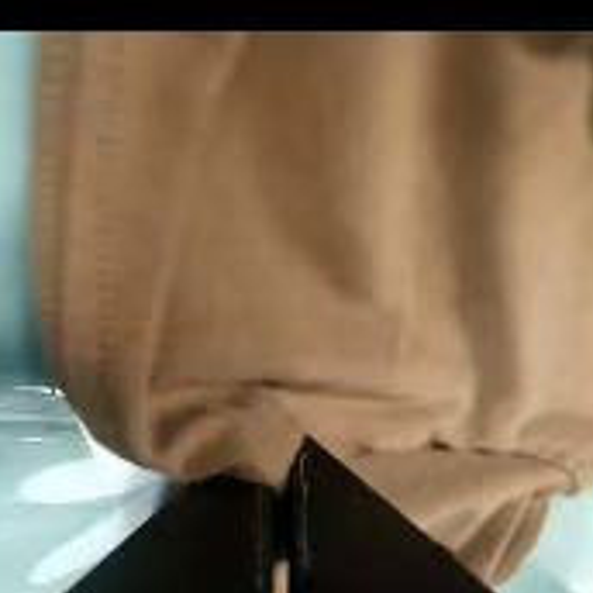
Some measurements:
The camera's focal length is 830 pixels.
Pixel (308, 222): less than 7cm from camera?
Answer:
No
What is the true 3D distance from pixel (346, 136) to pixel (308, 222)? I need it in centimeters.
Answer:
Roughly 1.7cm.
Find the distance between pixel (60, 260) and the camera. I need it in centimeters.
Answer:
Somewhere near 12.5cm.
